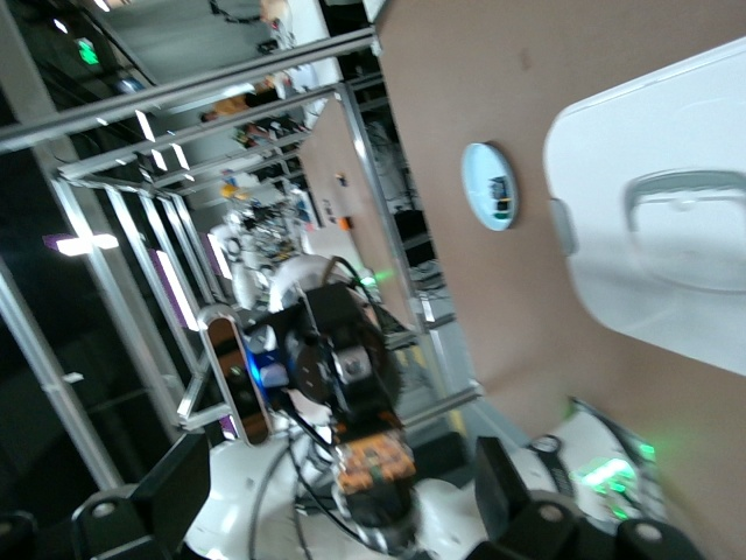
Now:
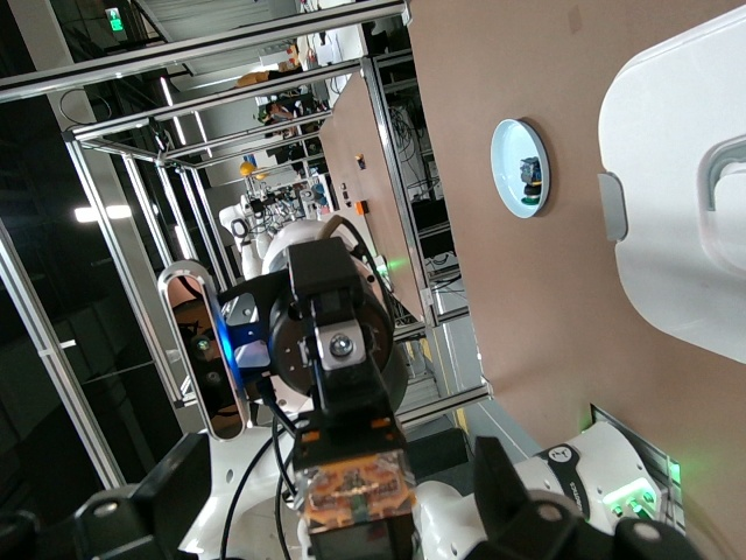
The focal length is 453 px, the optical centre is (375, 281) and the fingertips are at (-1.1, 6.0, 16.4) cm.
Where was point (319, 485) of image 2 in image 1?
[348, 459]
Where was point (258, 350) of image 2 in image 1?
[277, 372]
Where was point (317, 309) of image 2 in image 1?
[333, 340]
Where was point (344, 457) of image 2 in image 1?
[363, 438]
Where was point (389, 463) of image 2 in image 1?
[395, 442]
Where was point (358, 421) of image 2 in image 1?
[370, 416]
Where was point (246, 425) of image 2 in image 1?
[271, 432]
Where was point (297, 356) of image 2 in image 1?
[317, 374]
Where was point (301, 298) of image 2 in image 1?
[321, 332]
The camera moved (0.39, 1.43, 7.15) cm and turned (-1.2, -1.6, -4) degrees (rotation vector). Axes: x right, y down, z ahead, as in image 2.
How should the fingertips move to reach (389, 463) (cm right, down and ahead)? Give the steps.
In image 1: (395, 442)
Lens distortion: small, but the parallax is too slight for a reliable depth
Depth by eye ≈ 16.6 cm
Right of the camera = (x − centre x) × depth ÷ focal length = (389 − 375) × 16.6 ÷ 453 = 0.5 cm
Down from the camera = (y − centre y) × depth ÷ focal length = (463 − 281) × 16.6 ÷ 453 = 6.7 cm
From the fingertips = (right, down, depth) − fingertips = (0.5, 6.7, 16.6) − (-1.1, 6.0, 16.4) = (1.6, 0.7, 0.2) cm
Between the fingers? yes
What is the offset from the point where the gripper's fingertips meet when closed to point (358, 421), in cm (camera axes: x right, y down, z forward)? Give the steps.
In image 1: (370, 416)
Lens distortion: small, but the parallax is too slight for a reliable depth
Depth by eye ≈ 18.5 cm
Right of the camera = (x − centre x) × depth ÷ focal length = (358 − 375) × 18.5 ÷ 453 = -0.7 cm
Down from the camera = (y − centre y) × depth ÷ focal length = (421 − 281) × 18.5 ÷ 453 = 5.7 cm
From the fingertips = (right, down, depth) − fingertips = (-0.7, 5.7, 18.5) − (-1.1, 6.0, 16.4) = (0.4, -0.3, 2.1) cm
Between the fingers? no
